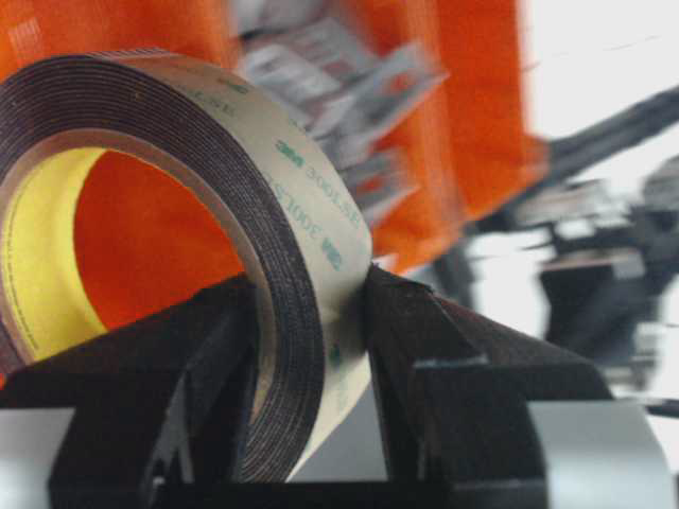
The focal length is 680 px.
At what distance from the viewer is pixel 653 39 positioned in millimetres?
1341

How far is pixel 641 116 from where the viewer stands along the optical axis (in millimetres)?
835

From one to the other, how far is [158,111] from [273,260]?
0.036m

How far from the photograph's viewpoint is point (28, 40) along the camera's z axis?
0.703ft

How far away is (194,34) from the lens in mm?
183

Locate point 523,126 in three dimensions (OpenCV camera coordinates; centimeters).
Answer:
(10.1, -6.4, 34.7)

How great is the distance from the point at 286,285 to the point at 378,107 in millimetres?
142

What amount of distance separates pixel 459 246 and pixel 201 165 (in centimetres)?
21.7

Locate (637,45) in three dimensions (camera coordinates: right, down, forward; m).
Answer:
(0.620, -0.410, 1.340)

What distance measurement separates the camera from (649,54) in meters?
1.353

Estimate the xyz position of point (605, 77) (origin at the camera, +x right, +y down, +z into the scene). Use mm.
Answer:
(547, -339, 1321)

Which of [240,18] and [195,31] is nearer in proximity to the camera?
[195,31]

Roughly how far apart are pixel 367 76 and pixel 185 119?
0.132 meters

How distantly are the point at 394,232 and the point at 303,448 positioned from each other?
159mm

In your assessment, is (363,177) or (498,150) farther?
(498,150)

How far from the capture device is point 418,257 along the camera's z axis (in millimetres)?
287

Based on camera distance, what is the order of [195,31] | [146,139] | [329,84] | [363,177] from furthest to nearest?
1. [363,177]
2. [329,84]
3. [195,31]
4. [146,139]

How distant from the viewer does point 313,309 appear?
0.425 ft

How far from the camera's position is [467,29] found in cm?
34.7

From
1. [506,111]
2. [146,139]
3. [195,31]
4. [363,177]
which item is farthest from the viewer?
[506,111]

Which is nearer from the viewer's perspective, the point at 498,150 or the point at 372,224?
the point at 372,224

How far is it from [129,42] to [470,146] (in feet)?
0.724

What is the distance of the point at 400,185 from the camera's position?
259 millimetres
